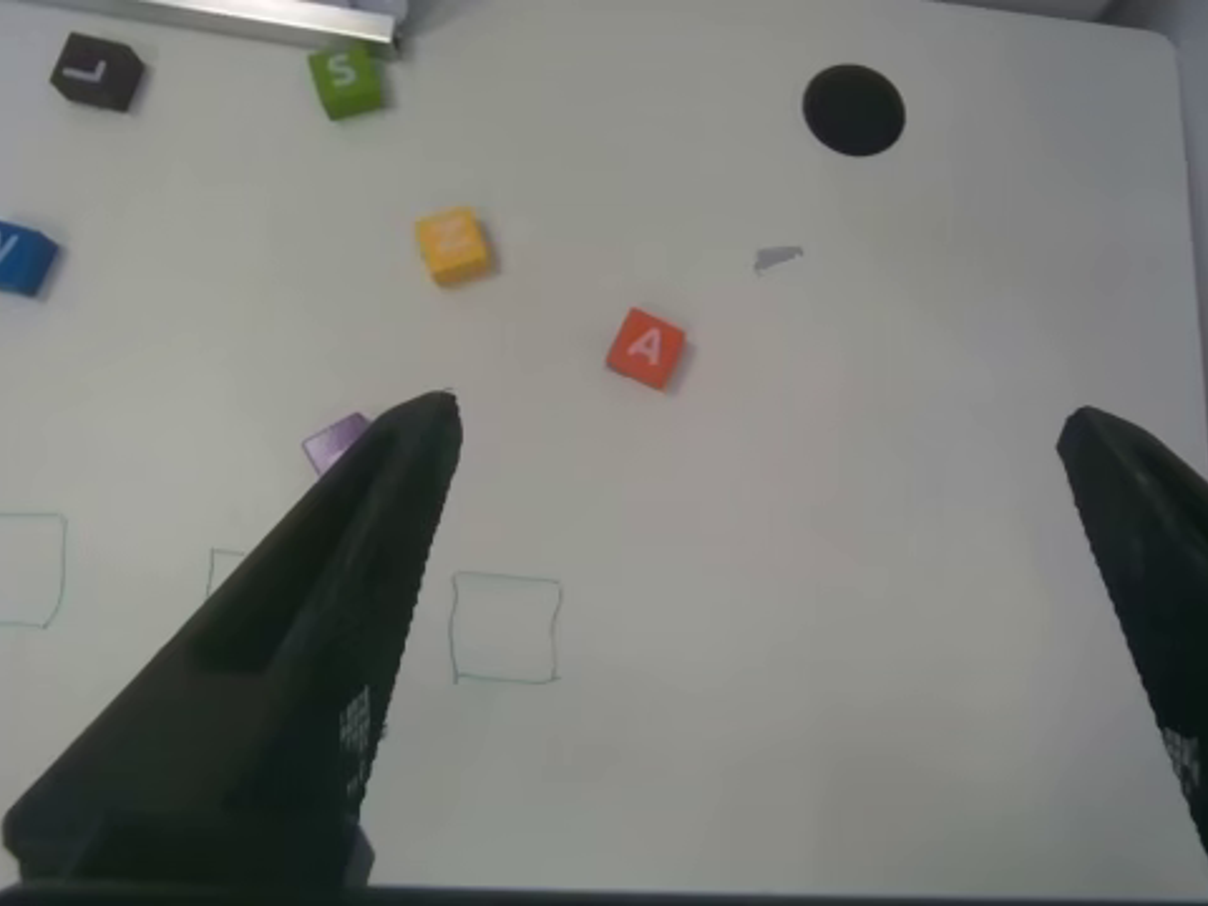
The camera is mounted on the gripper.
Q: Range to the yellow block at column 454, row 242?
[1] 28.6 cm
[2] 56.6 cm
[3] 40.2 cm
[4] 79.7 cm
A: 3
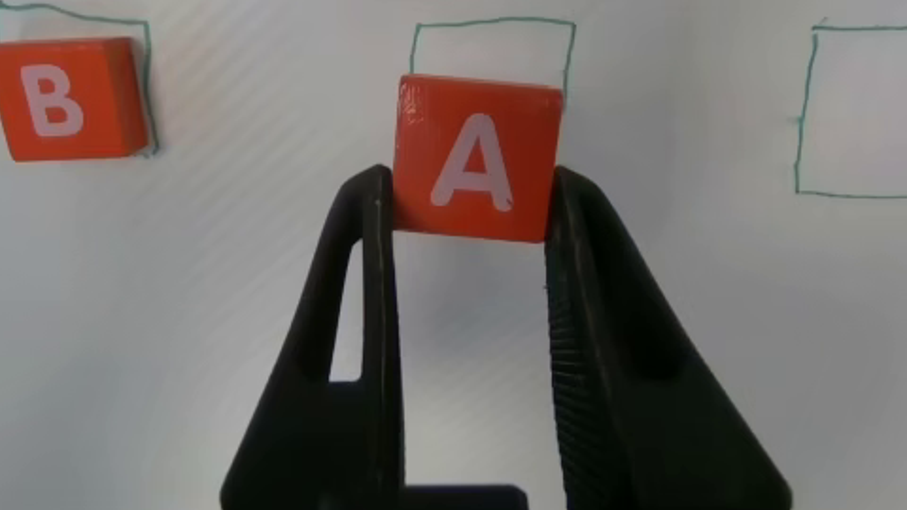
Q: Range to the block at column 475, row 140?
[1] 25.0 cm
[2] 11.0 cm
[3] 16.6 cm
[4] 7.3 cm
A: 2
